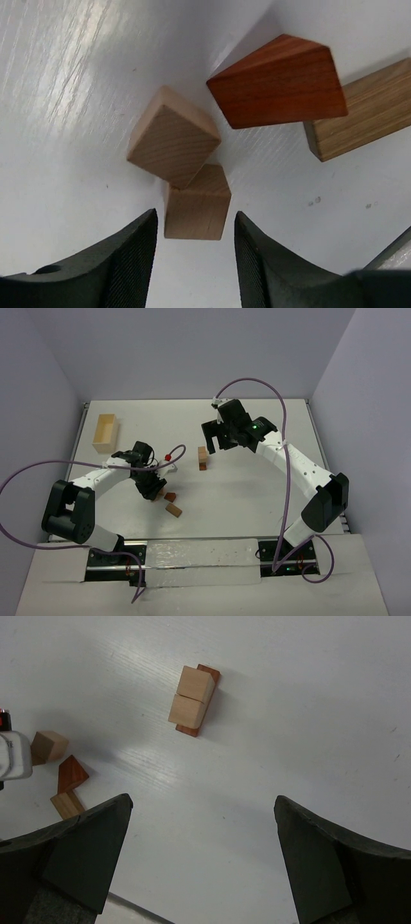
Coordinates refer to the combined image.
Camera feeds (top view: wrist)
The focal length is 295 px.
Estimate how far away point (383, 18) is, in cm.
13.4
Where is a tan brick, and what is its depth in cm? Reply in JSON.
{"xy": [368, 109], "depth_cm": 14.1}
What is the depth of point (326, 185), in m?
0.181
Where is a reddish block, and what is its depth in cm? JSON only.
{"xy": [278, 81], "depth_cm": 11.9}
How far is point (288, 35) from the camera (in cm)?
12.7
